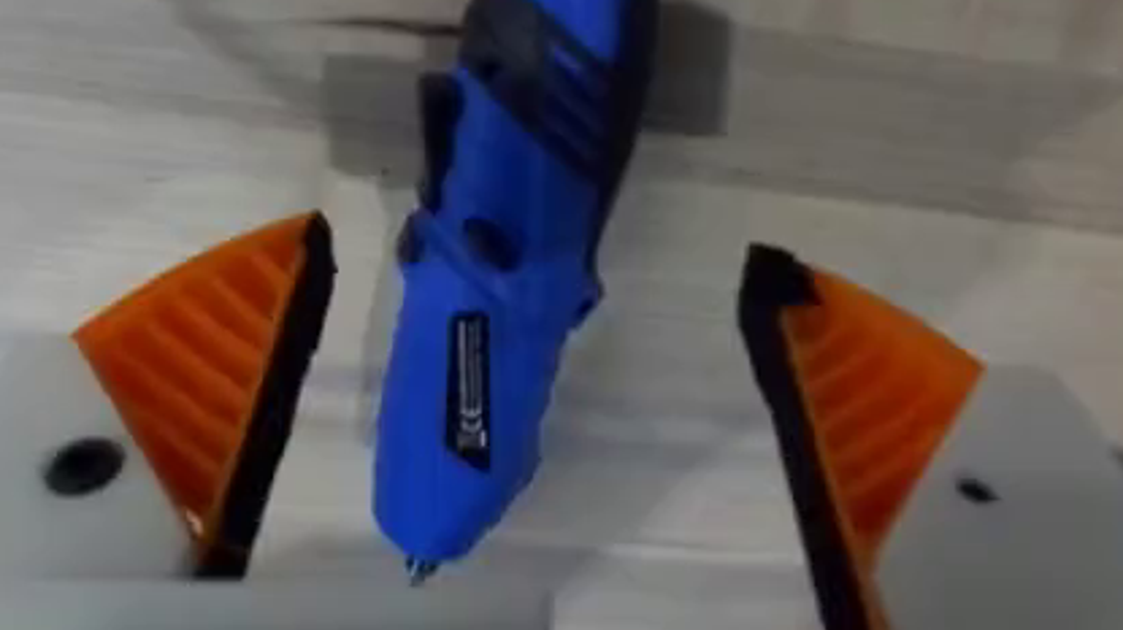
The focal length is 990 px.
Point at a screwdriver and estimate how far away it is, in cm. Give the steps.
Location: (518, 231)
Endpoints: (420, 192), (603, 233)
Size in pixels = √((603 - 420)² + (233 - 192)²) = 188 px
Physical size ≈ 4.7 cm
Distance = focal length × physical size / size in pixels = 990 × 4.7 / 188 = 24.8 cm
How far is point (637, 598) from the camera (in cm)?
35.6
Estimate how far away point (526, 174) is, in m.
0.237
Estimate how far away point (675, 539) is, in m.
0.343
